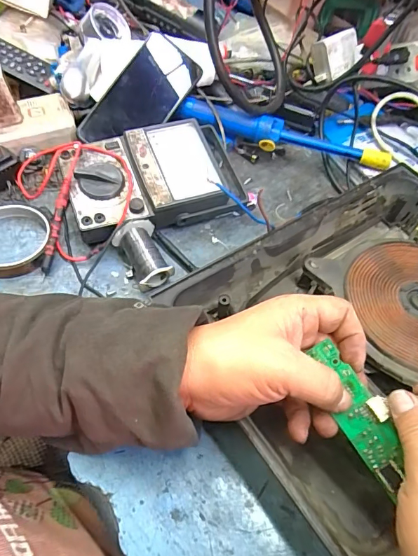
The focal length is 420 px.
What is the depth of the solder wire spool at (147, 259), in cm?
42.6
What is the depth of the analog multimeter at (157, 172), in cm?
47.5
